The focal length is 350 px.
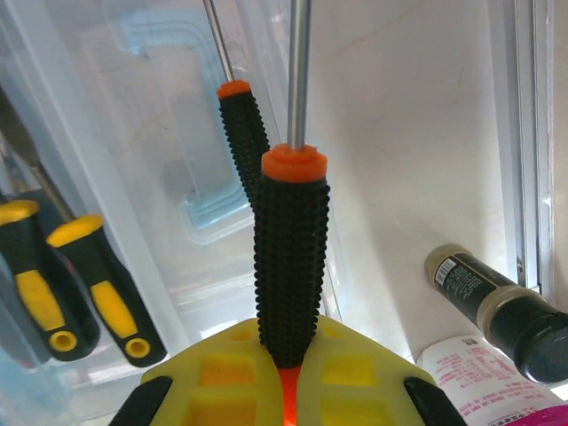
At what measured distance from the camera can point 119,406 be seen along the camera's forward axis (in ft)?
0.93

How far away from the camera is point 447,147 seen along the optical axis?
0.807ft

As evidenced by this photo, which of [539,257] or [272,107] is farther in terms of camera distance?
[539,257]

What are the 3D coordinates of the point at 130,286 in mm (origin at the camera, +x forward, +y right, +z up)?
(124, -54, -26)

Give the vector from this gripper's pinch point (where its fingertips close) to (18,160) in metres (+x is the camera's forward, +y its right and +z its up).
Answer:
(0.018, -0.087, 0.051)

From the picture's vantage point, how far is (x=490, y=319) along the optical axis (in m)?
0.20

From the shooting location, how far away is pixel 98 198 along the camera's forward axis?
227mm

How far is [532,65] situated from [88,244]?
288 millimetres

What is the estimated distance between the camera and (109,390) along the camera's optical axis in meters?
0.28

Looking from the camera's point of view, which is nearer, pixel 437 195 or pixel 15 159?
pixel 15 159

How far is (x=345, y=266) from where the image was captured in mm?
266

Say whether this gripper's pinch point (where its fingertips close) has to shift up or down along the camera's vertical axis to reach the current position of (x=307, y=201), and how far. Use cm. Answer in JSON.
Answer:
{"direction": "up", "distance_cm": 3.6}

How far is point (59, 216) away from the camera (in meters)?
0.12

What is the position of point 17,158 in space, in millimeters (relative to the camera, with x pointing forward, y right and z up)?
(111, -85, 18)

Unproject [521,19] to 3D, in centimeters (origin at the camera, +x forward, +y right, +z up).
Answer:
(22.8, 15.7, 12.8)

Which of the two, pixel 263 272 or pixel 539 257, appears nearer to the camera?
pixel 263 272

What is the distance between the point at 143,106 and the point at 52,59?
55 millimetres

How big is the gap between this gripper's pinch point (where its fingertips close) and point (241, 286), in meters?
0.17

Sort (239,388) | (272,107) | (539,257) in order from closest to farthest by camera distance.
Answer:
1. (239,388)
2. (272,107)
3. (539,257)

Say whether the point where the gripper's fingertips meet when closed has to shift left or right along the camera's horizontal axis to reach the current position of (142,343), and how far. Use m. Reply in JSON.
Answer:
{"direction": "left", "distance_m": 0.052}

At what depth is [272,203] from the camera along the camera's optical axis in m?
0.07

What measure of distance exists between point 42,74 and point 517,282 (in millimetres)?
388

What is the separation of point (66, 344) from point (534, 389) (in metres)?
0.28

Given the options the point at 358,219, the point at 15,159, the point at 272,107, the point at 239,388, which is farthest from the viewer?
the point at 358,219

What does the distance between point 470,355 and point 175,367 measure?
28.0 centimetres

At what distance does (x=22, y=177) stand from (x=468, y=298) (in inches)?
9.48

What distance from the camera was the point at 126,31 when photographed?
0.20 meters
